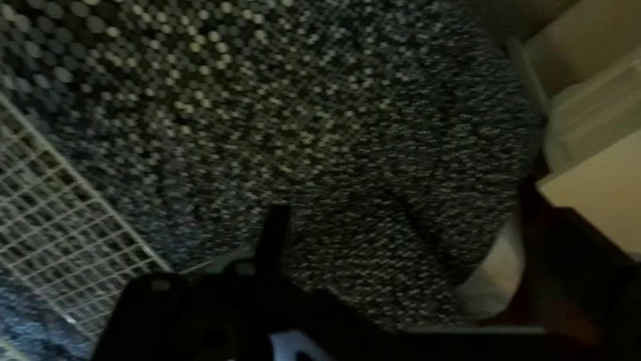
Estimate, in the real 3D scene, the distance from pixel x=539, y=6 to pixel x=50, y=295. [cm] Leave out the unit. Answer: 130.8
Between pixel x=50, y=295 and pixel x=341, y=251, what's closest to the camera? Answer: pixel x=341, y=251
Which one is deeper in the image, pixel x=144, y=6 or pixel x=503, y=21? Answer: pixel x=503, y=21
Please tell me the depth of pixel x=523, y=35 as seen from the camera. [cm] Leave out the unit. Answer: 119.1
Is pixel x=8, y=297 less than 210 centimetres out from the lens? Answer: Yes
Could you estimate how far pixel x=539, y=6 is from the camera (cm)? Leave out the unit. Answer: 114.4
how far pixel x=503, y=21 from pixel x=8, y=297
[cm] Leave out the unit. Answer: 134.3
